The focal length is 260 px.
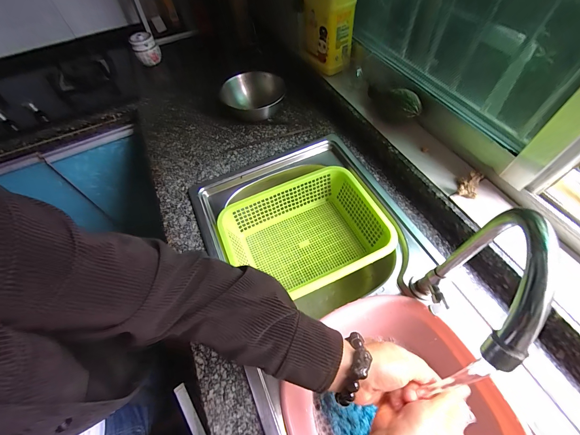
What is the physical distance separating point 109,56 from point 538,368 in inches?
60.93

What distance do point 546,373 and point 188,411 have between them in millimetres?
561

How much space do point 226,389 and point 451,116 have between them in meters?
0.65

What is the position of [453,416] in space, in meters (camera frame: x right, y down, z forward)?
(0.178, 0.217, 0.283)

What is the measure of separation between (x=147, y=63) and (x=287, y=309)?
1143 mm

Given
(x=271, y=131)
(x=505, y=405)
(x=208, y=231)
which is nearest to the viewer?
(x=505, y=405)

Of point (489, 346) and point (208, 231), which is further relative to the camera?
point (208, 231)

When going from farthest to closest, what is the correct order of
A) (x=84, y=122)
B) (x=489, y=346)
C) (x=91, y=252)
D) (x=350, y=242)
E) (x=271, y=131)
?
1. (x=84, y=122)
2. (x=271, y=131)
3. (x=350, y=242)
4. (x=91, y=252)
5. (x=489, y=346)

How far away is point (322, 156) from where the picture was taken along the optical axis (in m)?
0.68

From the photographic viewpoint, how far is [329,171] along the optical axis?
636mm

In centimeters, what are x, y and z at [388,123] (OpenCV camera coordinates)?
(24.0, -23.0, 63.3)

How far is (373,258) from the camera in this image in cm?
50.6

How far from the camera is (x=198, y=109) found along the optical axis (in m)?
0.81

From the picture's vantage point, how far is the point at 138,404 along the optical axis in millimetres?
460

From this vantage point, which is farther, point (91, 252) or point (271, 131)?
point (271, 131)

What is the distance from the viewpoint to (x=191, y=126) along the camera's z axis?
0.76 m

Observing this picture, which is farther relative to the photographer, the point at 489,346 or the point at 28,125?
the point at 28,125

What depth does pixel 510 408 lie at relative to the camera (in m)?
0.36

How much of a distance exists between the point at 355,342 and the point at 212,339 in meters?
0.16

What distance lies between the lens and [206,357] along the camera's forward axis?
0.43 m

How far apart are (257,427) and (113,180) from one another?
38.54 inches

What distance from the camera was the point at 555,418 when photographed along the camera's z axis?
355mm

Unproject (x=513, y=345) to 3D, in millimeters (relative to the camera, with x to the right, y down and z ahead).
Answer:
(154, 88, 179)
